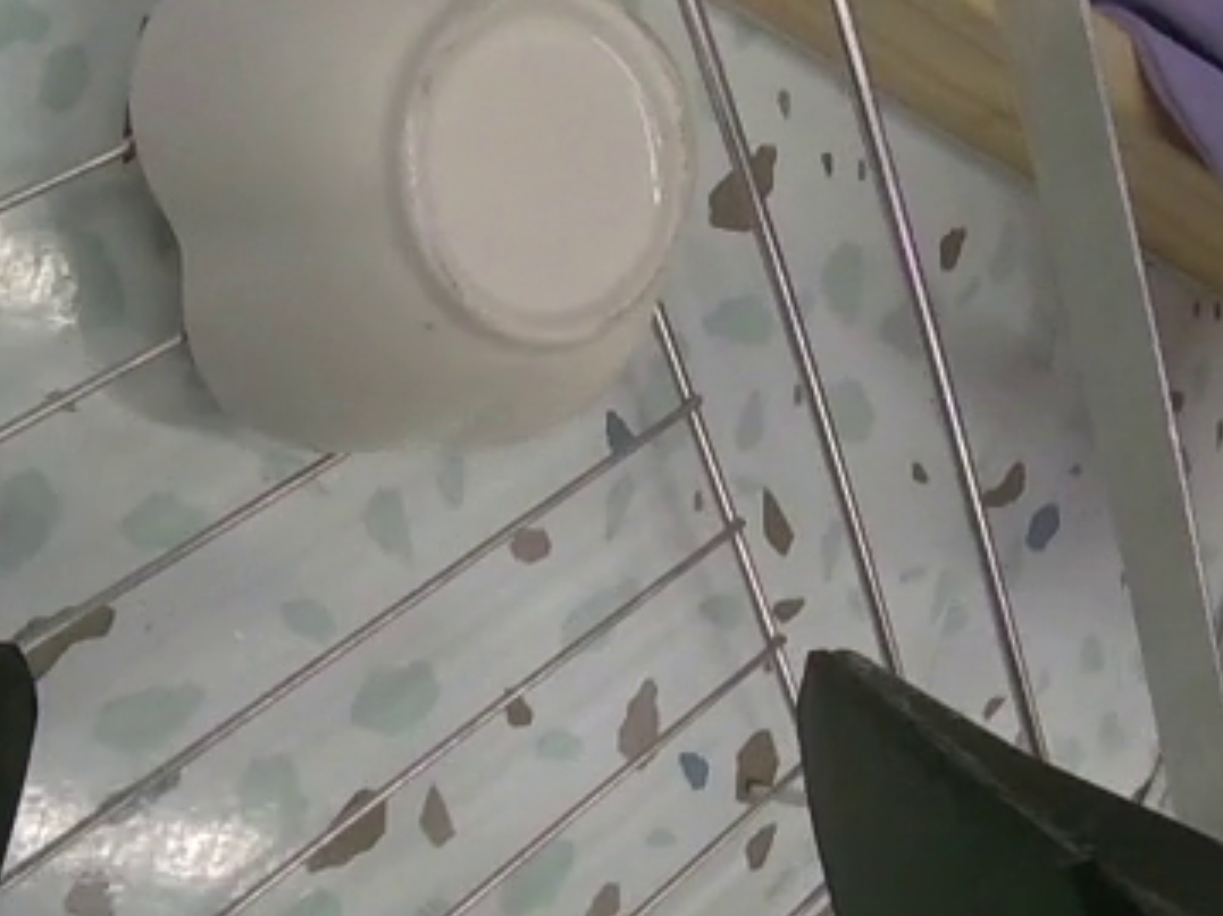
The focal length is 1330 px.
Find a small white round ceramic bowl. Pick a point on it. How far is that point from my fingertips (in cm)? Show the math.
Where the fingertips would meet: at (411, 683), depth: about 14.8 cm
Small white round ceramic bowl: at (413, 137), depth: about 18.1 cm
Forward = object depth - fingertip depth = 18.1 - 14.8 = 3.3 cm
Right of the fingertips: about -0.1 cm
Down from the fingertips: about -6.9 cm
Straight-line distance = sqrt(forward^2 + right^2 + down^2) = sqrt(3.3^2 + (-0.1)^2 + (-6.9)^2) = 7.6 cm
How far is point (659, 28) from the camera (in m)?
0.282
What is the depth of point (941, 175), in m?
0.335
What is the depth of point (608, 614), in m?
0.294
